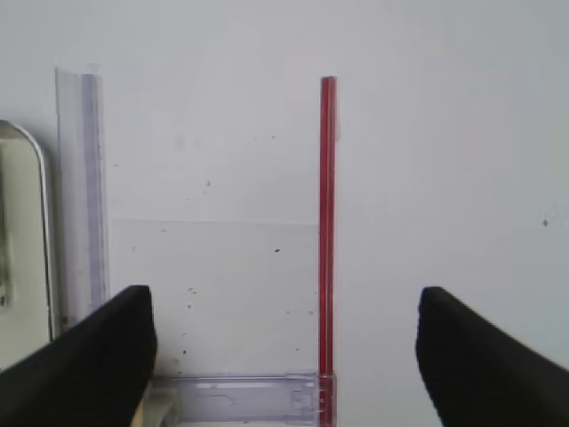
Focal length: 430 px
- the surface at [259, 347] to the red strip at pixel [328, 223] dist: 4.1 inches.
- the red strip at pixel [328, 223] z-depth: 12.2 inches.
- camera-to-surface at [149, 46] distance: 11.7 inches.
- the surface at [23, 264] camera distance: 12.3 inches.
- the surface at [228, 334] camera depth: 12.5 inches.
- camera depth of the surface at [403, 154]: 12.0 inches.
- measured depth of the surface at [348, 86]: 11.8 inches.
